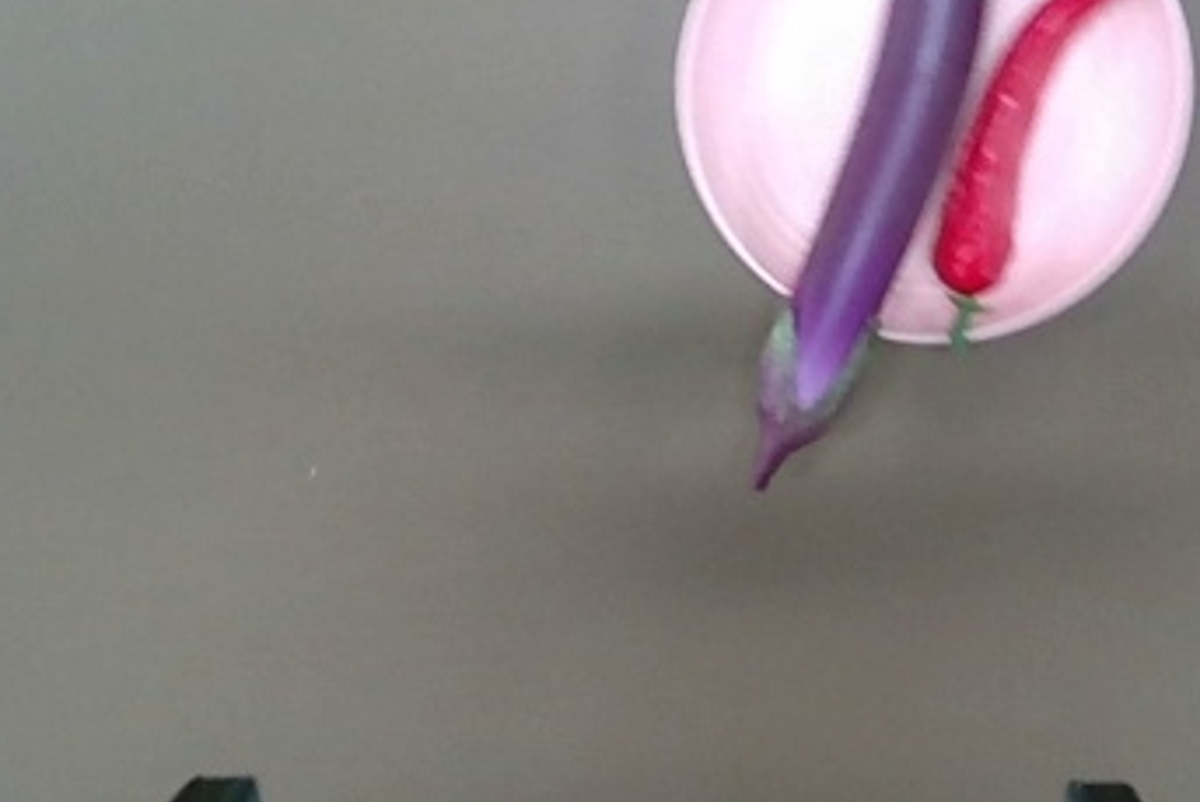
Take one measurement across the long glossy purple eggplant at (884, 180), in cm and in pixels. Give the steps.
Physical size: about 3.6 cm
Opposite edges: (840, 166), (929, 196)
Size in the image = sqrt((929 - 840)^2 + (196 - 166)^2) = 94 px
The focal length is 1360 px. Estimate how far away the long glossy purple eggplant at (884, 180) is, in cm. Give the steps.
Depth = focal length * physical size / size in the image = 1360 * 3.6 / 94 = 52.1 cm
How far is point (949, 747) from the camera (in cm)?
60.4
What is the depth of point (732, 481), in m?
0.59
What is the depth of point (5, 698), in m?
0.65
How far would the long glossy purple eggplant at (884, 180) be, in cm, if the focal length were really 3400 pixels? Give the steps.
Depth = focal length * physical size / size in the image = 3400 * 3.6 / 94 = 130.2 cm
